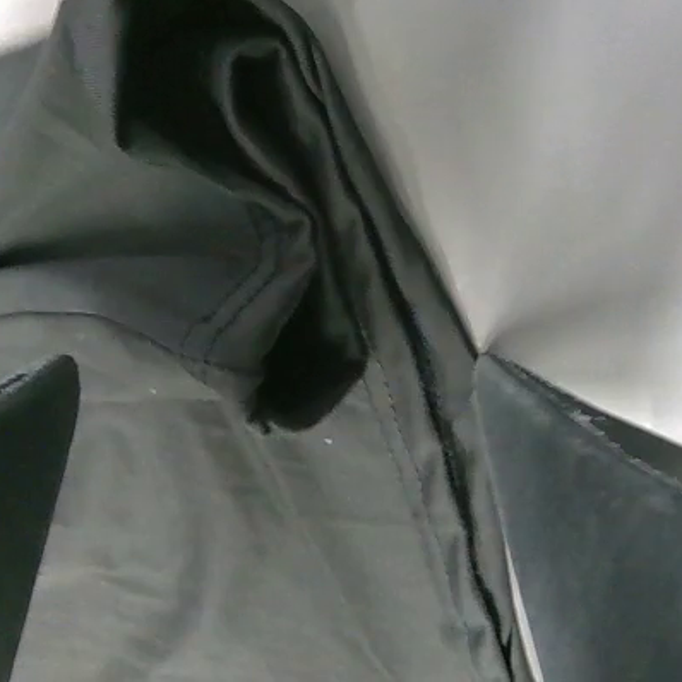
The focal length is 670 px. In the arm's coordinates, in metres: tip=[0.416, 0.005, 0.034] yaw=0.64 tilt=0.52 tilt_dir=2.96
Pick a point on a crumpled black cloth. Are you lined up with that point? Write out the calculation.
Crumpled black cloth: pixel (227, 136)
Where the gripper would land: (283, 356)
Offset right in the picture ≈ -0.014 m
Offset up in the picture ≈ 0.049 m
Picture right, in the arm's axes = (cos(yaw), sin(yaw)) = (cos(0.64), sin(0.64)) = (0.802, 0.597)
Picture up, in the arm's axes = (-sin(yaw), cos(yaw)) = (-0.597, 0.802)
Move = offset right × picture right + offset up × picture up = -0.014 × (0.802, 0.597) + 0.049 × (-0.597, 0.802) = (-0.040, 0.031) m
New position = tip + move = (0.416, 0.005) + (-0.040, 0.031) = (0.376, 0.036) m
Length of the move = √((-0.040)² + 0.031²) = 0.051 m
Lined up (within 0.02 m)? 0.051 ≥ 0.02, so no
